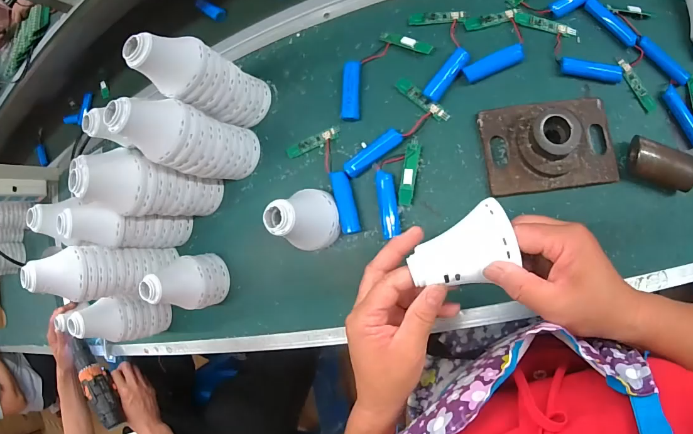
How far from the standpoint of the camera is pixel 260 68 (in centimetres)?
46.2

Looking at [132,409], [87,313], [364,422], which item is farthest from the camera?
[132,409]

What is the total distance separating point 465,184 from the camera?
0.371 m

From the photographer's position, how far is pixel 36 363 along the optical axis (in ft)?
3.305

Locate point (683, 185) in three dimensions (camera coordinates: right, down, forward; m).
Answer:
(0.315, -0.040, 0.260)

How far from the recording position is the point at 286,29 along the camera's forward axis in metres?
0.447

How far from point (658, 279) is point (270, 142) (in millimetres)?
460

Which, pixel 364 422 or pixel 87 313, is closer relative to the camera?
pixel 364 422

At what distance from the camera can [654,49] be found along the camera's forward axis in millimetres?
287

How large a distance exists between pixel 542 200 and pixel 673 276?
0.555 feet

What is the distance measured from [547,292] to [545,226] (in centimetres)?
4.2

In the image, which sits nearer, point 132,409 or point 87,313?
point 87,313

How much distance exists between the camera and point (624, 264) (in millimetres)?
309

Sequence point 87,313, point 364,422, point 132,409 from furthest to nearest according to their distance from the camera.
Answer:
point 132,409 → point 87,313 → point 364,422

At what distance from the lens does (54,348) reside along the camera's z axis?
1.779 ft

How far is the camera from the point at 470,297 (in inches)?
13.38

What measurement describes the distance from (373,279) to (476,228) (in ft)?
0.282

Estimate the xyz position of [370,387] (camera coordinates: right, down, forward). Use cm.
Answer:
(1.7, 12.2, 25.8)

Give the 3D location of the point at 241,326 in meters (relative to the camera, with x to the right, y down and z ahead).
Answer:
(-0.135, 0.136, 0.465)

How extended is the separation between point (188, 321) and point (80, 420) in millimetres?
474

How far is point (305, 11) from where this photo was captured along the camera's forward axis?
436mm

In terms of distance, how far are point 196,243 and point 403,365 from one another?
349 mm
